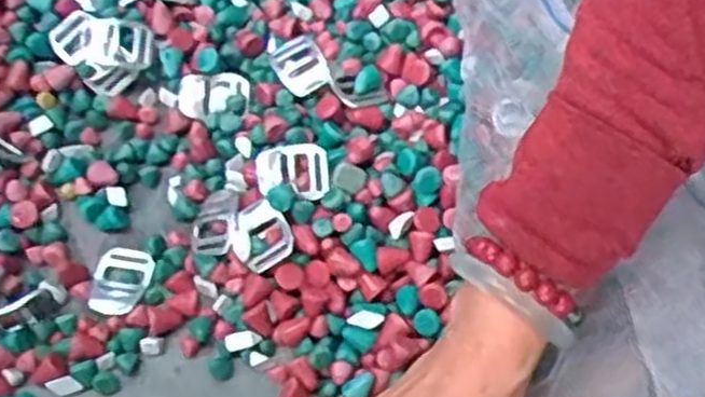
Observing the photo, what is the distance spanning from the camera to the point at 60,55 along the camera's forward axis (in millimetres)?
509

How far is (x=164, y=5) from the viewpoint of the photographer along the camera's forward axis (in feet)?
1.728

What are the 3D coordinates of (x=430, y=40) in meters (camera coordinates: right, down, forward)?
(0.045, -0.090, 0.495)

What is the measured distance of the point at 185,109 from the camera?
0.507 metres

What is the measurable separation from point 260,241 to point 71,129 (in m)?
0.132

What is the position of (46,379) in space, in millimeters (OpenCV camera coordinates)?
(-152, 91, 441)

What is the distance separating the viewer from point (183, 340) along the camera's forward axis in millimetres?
447

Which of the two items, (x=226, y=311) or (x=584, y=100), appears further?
(x=226, y=311)

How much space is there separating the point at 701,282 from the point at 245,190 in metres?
0.250

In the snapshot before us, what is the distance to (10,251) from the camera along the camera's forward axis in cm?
46.7

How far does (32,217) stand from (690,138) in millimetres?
340

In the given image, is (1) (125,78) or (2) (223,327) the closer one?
(2) (223,327)

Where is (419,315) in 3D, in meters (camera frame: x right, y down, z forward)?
(0.034, 0.059, 0.434)

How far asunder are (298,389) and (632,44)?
8.99 inches

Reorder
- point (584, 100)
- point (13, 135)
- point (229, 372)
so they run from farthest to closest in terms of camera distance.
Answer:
point (13, 135) → point (229, 372) → point (584, 100)

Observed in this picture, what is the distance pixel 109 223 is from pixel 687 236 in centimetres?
30.0

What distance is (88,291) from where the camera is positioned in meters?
0.464

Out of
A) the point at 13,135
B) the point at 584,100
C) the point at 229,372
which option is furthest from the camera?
the point at 13,135

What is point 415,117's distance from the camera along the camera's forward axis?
1.571 ft

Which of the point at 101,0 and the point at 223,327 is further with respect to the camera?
the point at 101,0

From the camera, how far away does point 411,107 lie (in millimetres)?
486

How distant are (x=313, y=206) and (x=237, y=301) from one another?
6.4 cm

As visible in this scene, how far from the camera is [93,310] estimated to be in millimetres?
456
